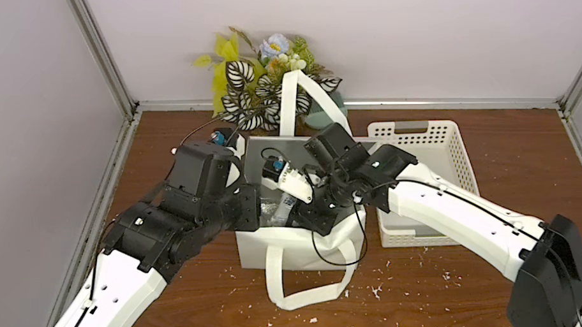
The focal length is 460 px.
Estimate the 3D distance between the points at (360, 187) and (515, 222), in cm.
19.1
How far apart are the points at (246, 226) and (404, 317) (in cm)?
40.7
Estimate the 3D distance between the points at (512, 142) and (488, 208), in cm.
69.3
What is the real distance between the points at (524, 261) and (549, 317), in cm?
6.8
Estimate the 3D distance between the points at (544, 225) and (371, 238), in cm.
49.8
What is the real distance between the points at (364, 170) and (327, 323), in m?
0.40
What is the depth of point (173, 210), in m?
0.54
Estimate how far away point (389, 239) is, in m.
0.93
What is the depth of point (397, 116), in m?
1.21
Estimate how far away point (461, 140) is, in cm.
105.1
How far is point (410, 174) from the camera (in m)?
0.60
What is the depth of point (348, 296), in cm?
90.1
